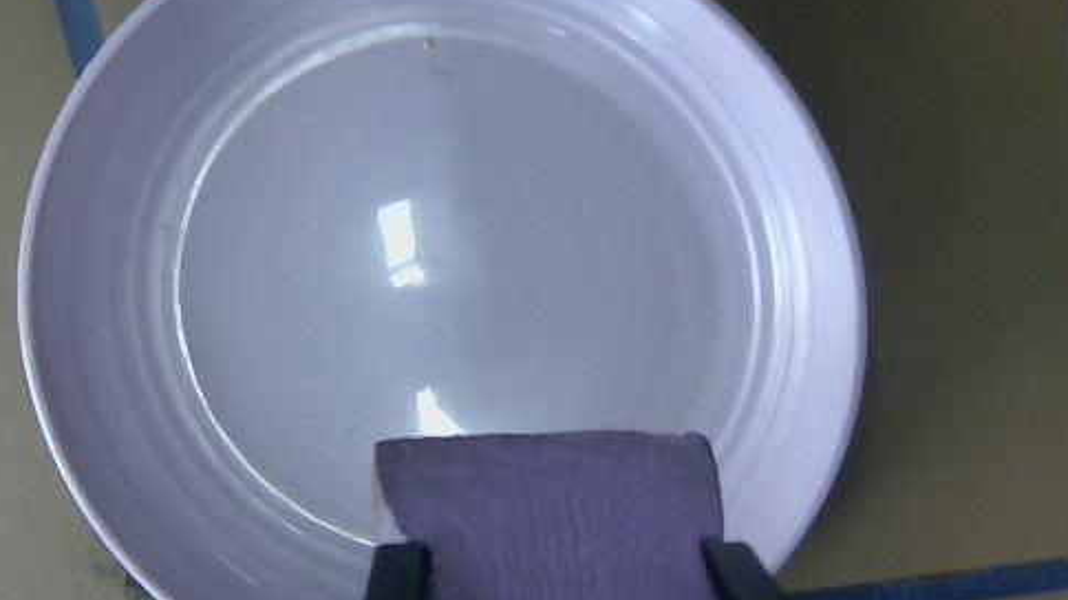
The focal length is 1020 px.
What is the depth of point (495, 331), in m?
0.26
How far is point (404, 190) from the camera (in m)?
0.26
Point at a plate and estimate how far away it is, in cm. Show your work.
Pixel: (424, 166)
Opposite edges: (22, 339), (837, 181)
Span in pixels = √((837 - 22)² + (339 - 181)²) = 830 px
True span ≈ 19.4 cm
Depth = focal length · true span / span in pixels = 1020 · 19.4 / 830 = 23.8 cm
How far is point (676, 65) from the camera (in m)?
0.24
